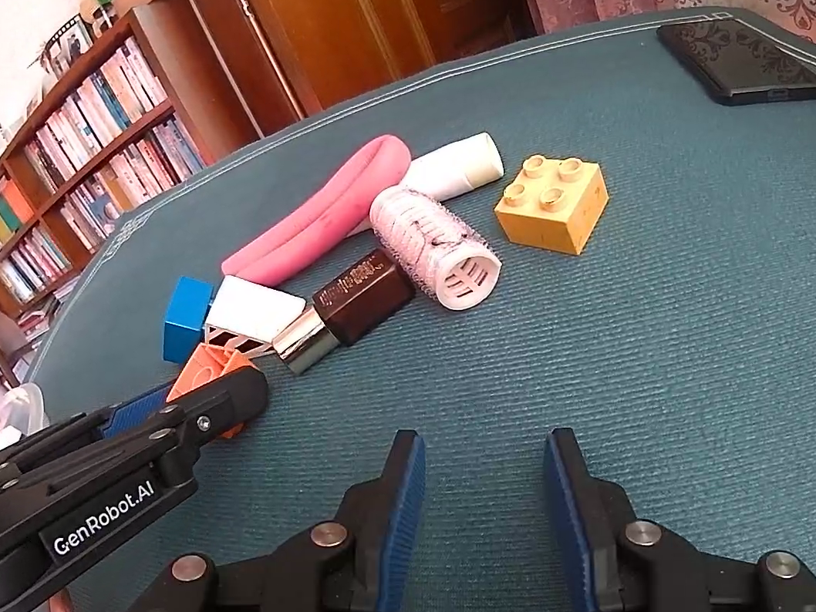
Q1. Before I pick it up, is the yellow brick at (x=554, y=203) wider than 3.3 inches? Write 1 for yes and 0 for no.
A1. 0

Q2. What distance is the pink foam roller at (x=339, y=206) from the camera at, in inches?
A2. 8.2 inches

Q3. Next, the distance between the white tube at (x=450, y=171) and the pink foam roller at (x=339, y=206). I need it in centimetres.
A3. 5.4 centimetres

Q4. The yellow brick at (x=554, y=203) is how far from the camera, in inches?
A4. 6.4 inches

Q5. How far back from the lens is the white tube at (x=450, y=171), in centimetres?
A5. 21.3 centimetres

